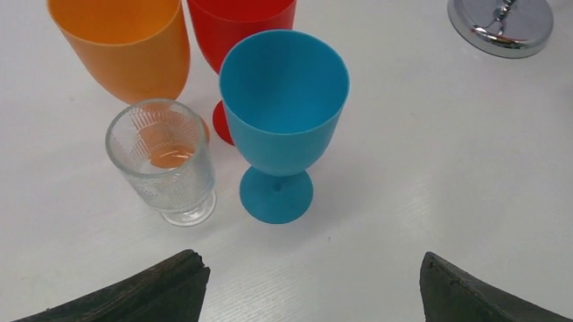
Query: How far should you strafe to line up with the orange cup @ (x=125, y=34) (inches)?
Result: Left by 6.0 inches.
Query: How far must the arm move sideways so the gripper is aligned with the red cup @ (x=215, y=24) (inches)?
Result: Left by 2.8 inches.
Query: please estimate depth for the red cup @ (x=215, y=24)
In inches, please.
Result: Around 10.1 inches.
Query: How far ahead of your fingertips is the orange cup @ (x=125, y=34), counting only the way the gripper faces (inches)?
Result: Around 8.3 inches.
Query: What forward distance along the approach axis separates the fingertips from the blue goblet @ (x=283, y=72) (inches)?
Result: Around 6.9 inches.
Query: what sideways move puts the gripper in line with the blue goblet @ (x=283, y=72) (inches)?
Result: Left by 1.1 inches.
